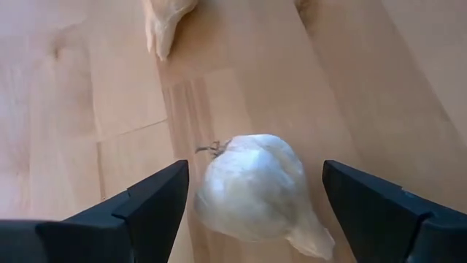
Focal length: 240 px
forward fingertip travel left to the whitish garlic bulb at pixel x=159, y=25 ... 59 millimetres
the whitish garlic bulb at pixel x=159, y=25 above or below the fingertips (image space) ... above
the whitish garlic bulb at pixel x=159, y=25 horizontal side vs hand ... left
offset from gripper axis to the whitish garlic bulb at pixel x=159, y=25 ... left: 56 millimetres, up: 68 millimetres
